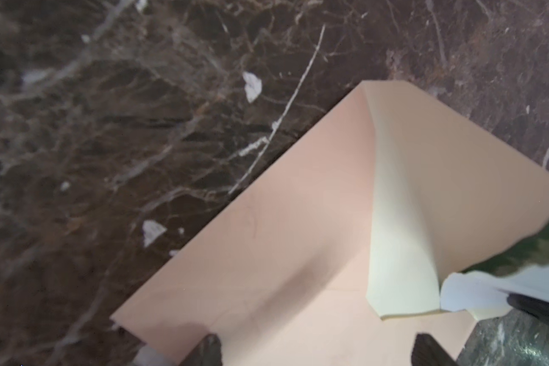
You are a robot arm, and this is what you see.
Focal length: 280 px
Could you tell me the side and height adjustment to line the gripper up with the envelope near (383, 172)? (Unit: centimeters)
Right: 3.2 cm and up: 3.7 cm.
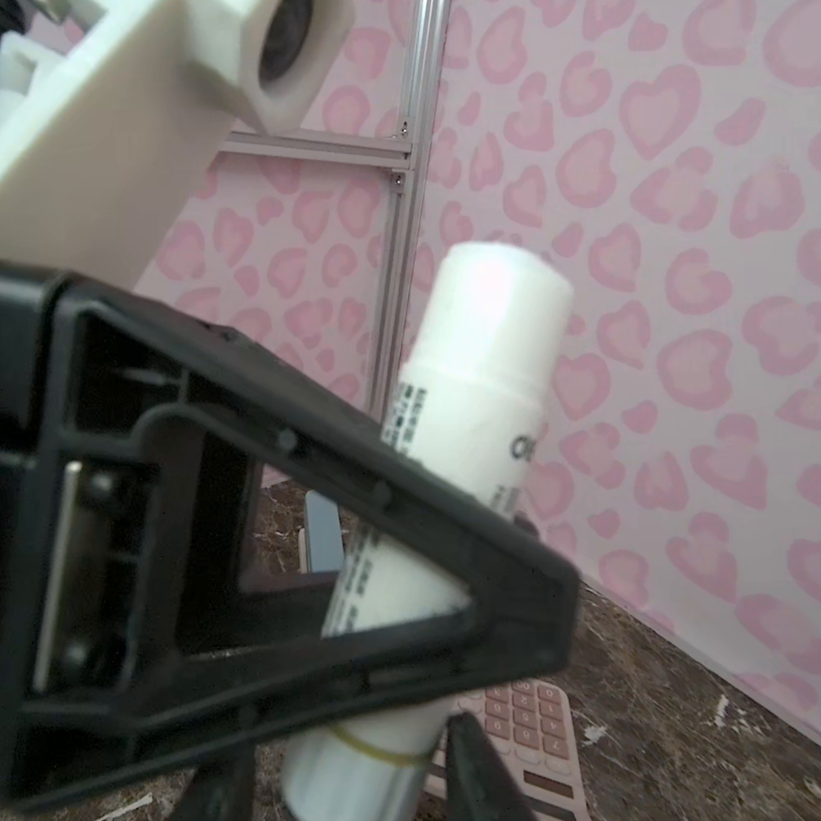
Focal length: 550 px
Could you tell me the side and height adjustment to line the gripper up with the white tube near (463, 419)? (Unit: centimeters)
Right: 1.9 cm and up: 4.7 cm.
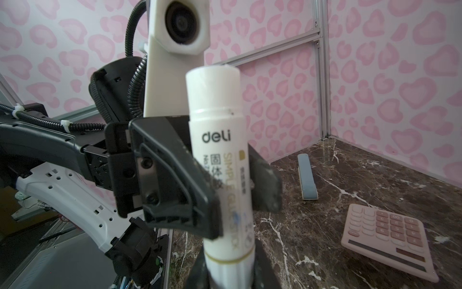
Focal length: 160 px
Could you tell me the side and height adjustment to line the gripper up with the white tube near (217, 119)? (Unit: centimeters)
Left: 0.4 cm and up: 6.8 cm.
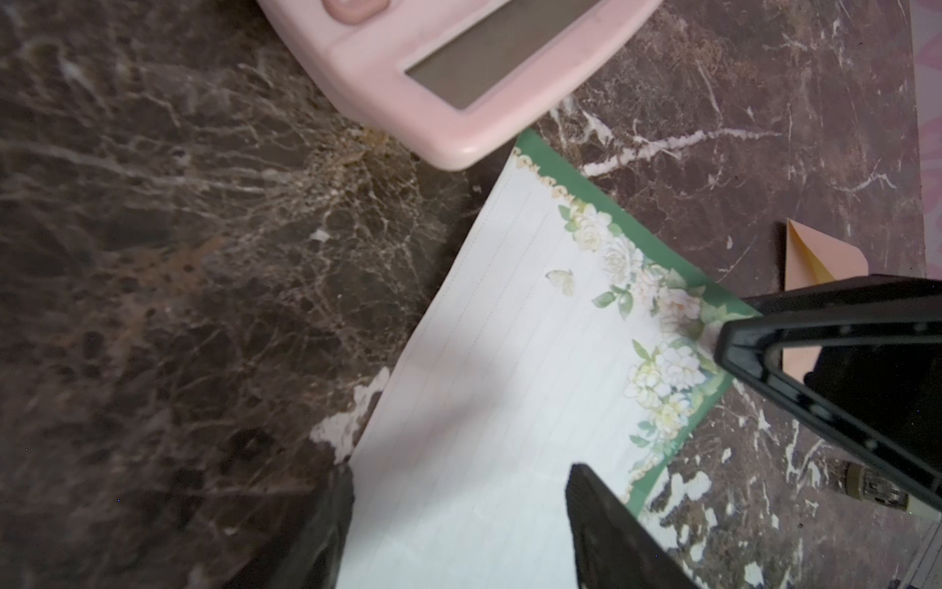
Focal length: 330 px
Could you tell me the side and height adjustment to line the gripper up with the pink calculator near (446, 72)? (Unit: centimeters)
Left: 0.2 cm and up: 9.7 cm.
